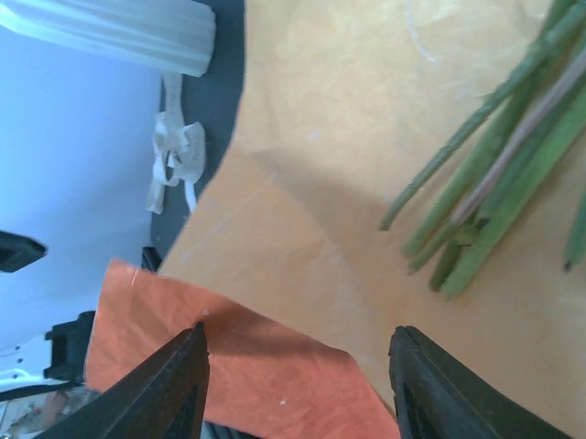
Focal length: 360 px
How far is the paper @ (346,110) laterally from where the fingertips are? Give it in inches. 1.1 inches to the right
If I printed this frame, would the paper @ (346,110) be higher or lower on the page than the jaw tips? higher
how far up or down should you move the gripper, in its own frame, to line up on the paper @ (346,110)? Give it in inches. 1.5 inches up
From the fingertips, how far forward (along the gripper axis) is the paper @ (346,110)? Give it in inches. 5.7 inches
